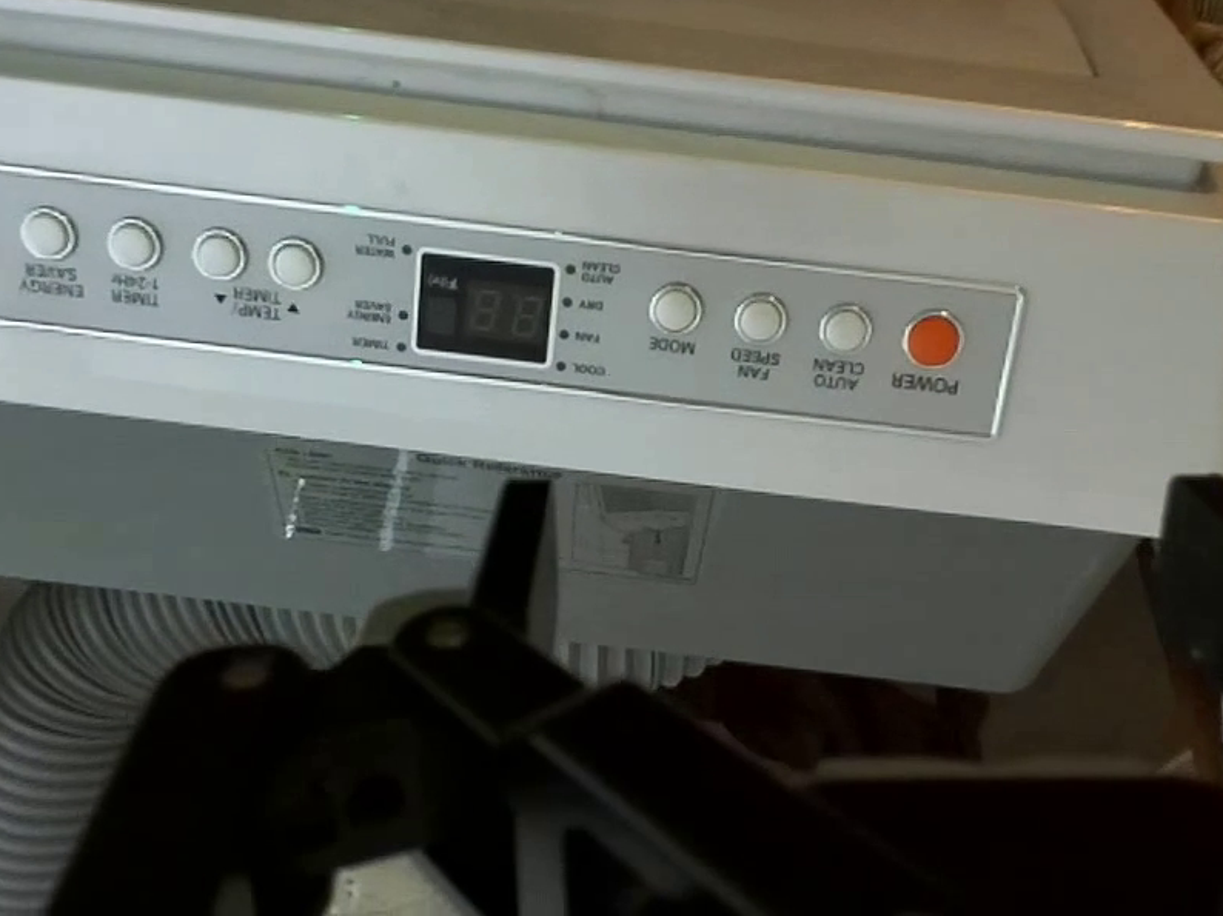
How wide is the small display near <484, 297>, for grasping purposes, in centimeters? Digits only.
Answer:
4.0
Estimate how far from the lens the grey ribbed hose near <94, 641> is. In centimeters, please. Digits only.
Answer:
71.0
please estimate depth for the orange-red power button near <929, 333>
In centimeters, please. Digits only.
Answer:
33.7
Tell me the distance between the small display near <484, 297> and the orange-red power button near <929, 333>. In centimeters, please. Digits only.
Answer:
13.3
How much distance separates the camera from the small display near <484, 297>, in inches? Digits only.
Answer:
13.3
